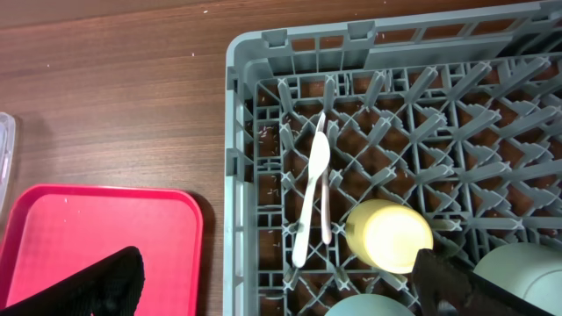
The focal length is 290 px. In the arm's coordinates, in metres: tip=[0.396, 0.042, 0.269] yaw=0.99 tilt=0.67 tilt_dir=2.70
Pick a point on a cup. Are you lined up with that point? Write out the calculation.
Cup: pixel (387, 228)
Where the gripper would land if lowered vertically: (301, 237)
Error right in the image ~ 0.076 m
Error up in the image ~ 0.010 m
Image right, in the arm's axes = (cos(yaw), sin(yaw)) = (cos(0.99), sin(0.99)) = (0.549, 0.836)
Image up, in the arm's axes = (-sin(yaw), cos(yaw)) = (-0.836, 0.549)
Move = error right * image right + error up * image up = 0.076 * (0.549, 0.836) + 0.010 * (-0.836, 0.549) = (0.033, 0.069) m
Target = tip + move = (0.396, 0.042) + (0.033, 0.069) = (0.429, 0.111) m
Length of the move = sqrt(0.033**2 + 0.069**2) = 0.076 m
Lined up (within 0.02 m)? 0.076 >= 0.02, so no
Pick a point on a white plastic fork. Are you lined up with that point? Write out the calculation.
White plastic fork: pixel (319, 159)
Where the gripper would land if lowered vertically: (301, 237)
Error right in the image ~ 0.022 m
Error up in the image ~ 0.086 m
Image right, in the arm's axes = (cos(yaw), sin(yaw)) = (cos(0.99), sin(0.99)) = (0.549, 0.836)
Image up, in the arm's axes = (-sin(yaw), cos(yaw)) = (-0.836, 0.549)
Move = error right * image right + error up * image up = 0.022 * (0.549, 0.836) + 0.086 * (-0.836, 0.549) = (-0.060, 0.066) m
Target = tip + move = (0.396, 0.042) + (-0.060, 0.066) = (0.336, 0.108) m
Length of the move = sqrt((-0.060)**2 + 0.066**2) = 0.089 m
Lined up (within 0.02 m)? 0.089 >= 0.02, so no
